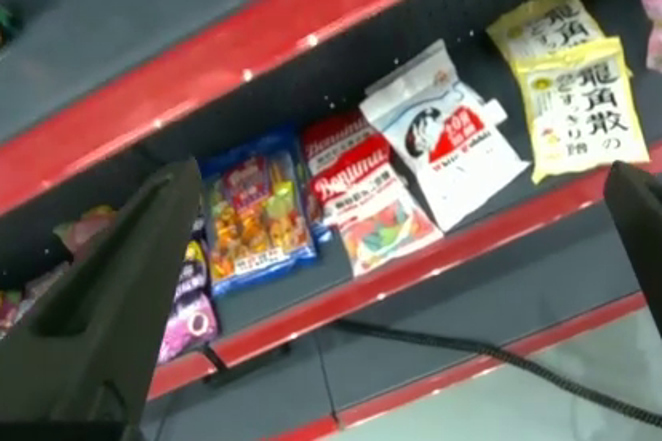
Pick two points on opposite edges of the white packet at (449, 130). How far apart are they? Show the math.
Physical span ≈ 14.3 cm
Endpoints: (404, 161), (495, 100)
Span in pixels = √((495 − 404)² + (161 − 100)²) = 110 px
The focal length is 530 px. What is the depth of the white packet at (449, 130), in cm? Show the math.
Depth = focal length × physical span ÷ span in pixels = 530 × 14.3 ÷ 110 = 68.9 cm
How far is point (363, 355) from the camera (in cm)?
104.8
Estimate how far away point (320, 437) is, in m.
1.054
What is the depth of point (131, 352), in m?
0.093
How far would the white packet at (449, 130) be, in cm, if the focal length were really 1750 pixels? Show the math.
Depth = focal length × physical span ÷ span in pixels = 1750 × 14.3 ÷ 110 = 227.5 cm
